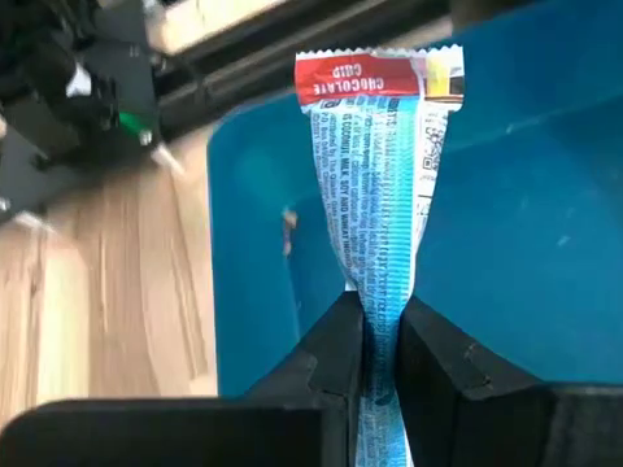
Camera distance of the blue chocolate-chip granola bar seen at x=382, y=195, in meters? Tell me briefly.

0.087m from the camera.

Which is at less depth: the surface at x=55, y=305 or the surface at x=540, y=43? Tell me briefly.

Closer: the surface at x=540, y=43

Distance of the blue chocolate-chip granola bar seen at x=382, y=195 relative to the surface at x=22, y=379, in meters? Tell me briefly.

Somewhere around 0.255m.

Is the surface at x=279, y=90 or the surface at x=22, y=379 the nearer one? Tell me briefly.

the surface at x=22, y=379

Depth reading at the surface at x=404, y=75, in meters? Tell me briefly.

Maybe 0.088m.

